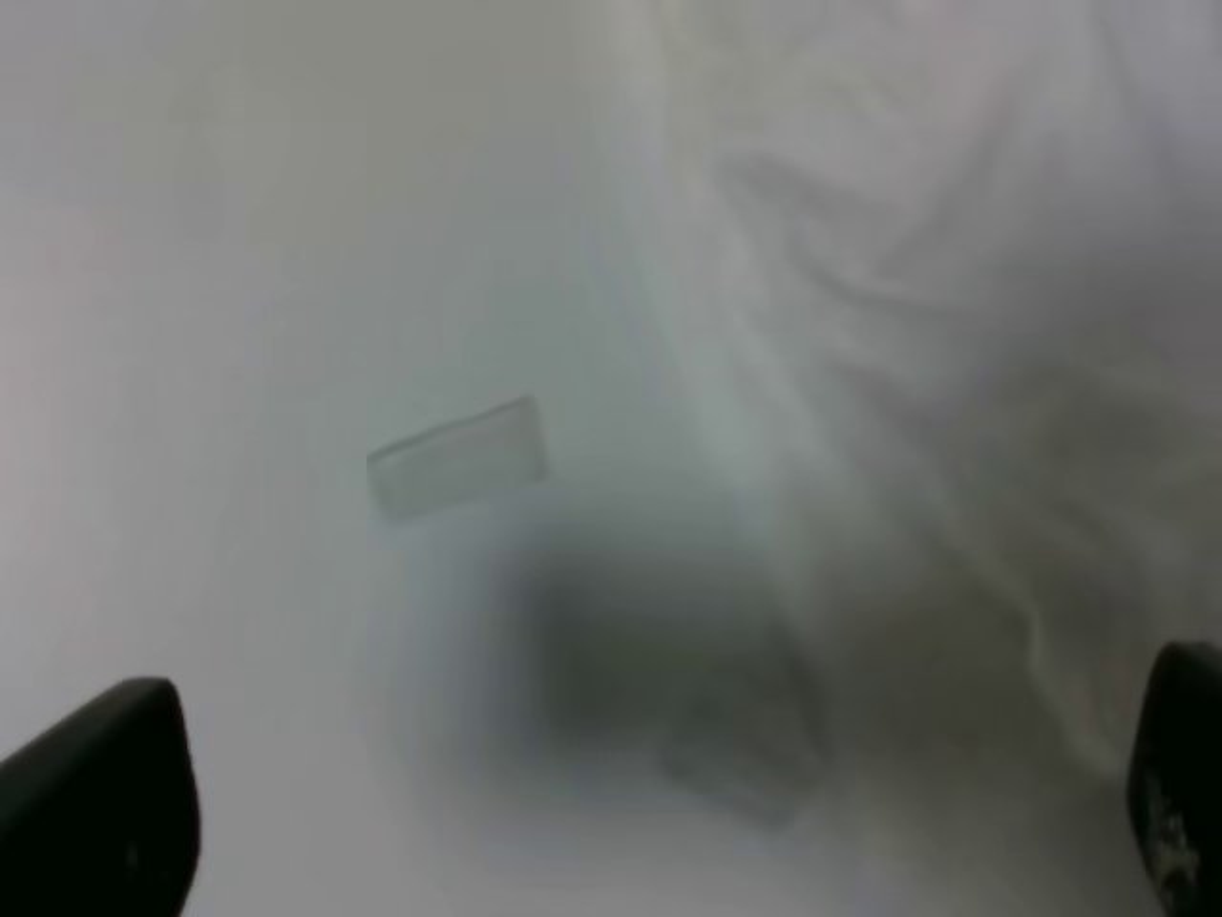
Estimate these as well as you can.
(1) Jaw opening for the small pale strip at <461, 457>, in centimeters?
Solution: roughly 1.5 centimeters
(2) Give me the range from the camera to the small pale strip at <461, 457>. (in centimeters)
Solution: roughly 21.0 centimeters
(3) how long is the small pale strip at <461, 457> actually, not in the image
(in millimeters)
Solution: roughly 32 millimeters
